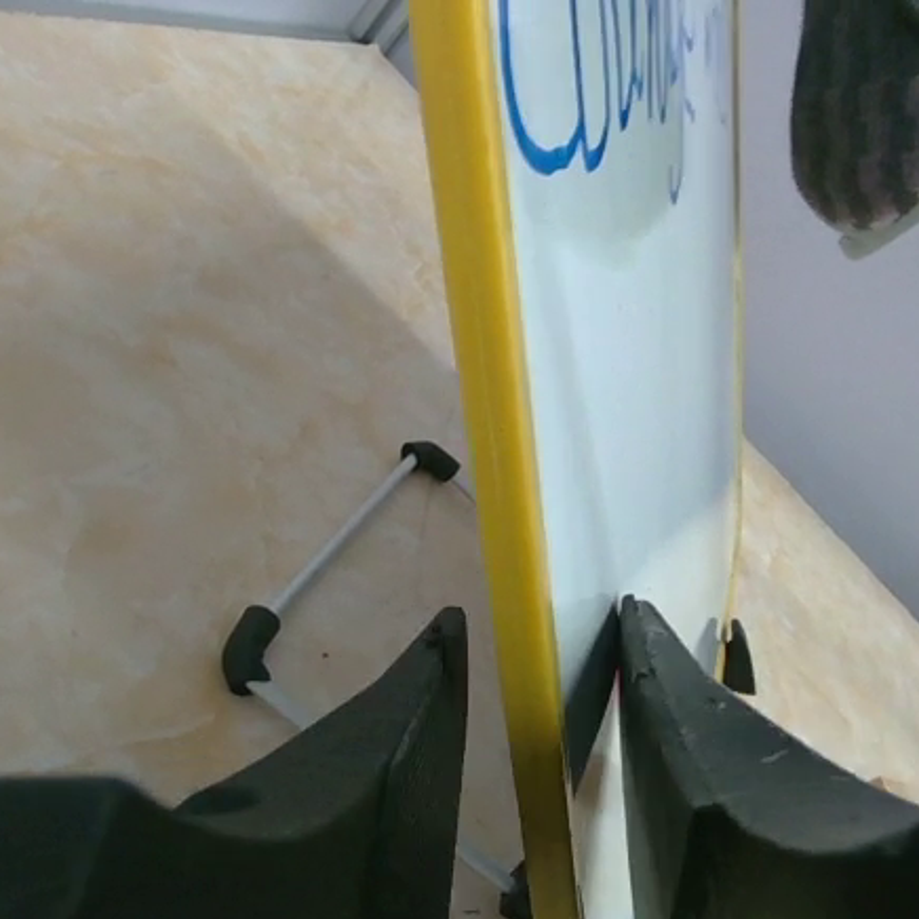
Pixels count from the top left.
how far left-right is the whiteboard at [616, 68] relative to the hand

Right: 1.0 cm

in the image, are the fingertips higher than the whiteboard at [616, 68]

No

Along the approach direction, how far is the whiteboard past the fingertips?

Roughly 4.6 cm

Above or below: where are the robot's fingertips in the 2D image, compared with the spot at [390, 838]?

Above

